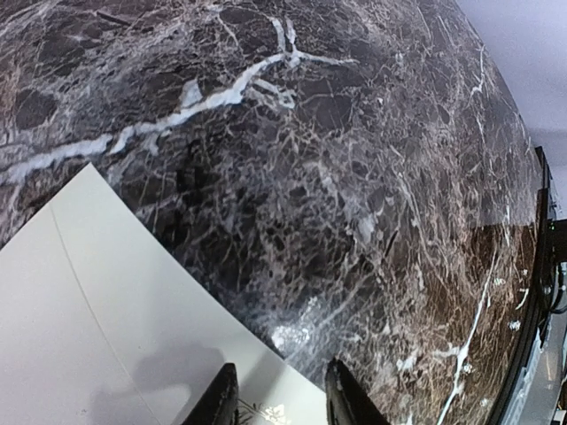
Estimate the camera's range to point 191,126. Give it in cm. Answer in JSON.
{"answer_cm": 10.5}
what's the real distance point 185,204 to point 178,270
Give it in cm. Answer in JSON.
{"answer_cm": 2.2}
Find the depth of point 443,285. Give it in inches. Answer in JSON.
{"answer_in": 6.5}
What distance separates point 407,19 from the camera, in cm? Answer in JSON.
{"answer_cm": 20.8}
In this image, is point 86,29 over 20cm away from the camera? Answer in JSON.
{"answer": false}
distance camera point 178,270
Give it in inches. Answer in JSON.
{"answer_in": 3.7}
